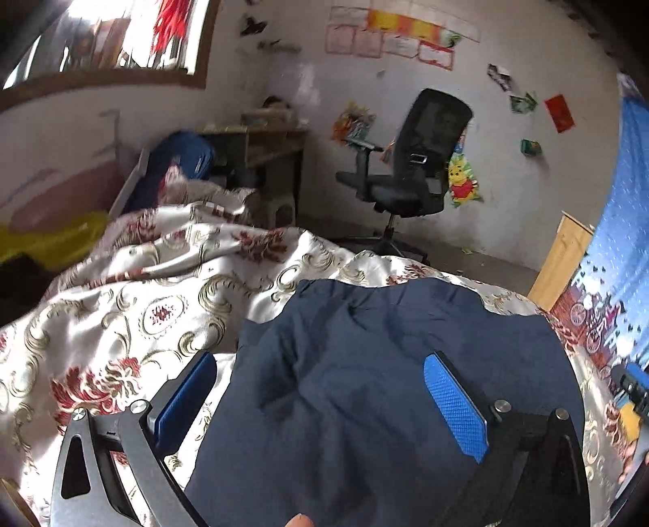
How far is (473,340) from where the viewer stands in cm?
21.6

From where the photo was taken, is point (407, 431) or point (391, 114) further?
point (391, 114)

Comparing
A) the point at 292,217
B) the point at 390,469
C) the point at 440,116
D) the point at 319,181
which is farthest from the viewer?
the point at 319,181

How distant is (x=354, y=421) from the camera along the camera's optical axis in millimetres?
166

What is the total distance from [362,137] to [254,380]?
6.078 ft

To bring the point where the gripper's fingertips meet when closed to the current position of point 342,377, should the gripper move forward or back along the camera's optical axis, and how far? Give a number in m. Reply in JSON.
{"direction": "forward", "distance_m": 0.067}

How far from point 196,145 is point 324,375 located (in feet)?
2.583

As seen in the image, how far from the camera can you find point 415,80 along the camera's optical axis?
4.139 ft

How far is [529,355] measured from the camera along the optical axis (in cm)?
24.6

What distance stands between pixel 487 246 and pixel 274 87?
2198mm

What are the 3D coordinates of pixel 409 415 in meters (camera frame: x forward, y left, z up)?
(0.169, -0.070, -0.104)

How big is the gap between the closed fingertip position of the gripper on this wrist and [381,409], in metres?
0.090

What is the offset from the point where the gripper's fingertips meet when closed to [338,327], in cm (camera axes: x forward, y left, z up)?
(11.3, -1.8, -0.8)

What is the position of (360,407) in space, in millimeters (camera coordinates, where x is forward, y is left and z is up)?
(175, -31, -95)

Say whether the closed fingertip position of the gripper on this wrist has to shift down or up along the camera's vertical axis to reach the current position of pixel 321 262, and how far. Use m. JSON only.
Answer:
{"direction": "up", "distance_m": 0.081}

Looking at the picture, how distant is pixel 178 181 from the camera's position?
0.524m

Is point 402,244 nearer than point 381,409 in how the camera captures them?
No

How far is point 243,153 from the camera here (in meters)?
0.750

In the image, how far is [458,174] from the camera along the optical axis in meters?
1.600

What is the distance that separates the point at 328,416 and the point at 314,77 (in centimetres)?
200.0

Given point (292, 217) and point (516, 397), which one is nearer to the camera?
point (516, 397)

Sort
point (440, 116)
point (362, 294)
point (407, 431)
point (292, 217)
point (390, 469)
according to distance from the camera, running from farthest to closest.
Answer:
point (292, 217) → point (440, 116) → point (362, 294) → point (407, 431) → point (390, 469)

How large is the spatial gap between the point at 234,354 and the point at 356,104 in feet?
6.028

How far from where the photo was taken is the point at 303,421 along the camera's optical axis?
0.167 meters

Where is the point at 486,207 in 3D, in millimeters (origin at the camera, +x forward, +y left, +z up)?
(1681, -1377, 632)

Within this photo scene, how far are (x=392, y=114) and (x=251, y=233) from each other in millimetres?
1607

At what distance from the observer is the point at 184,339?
0.280m
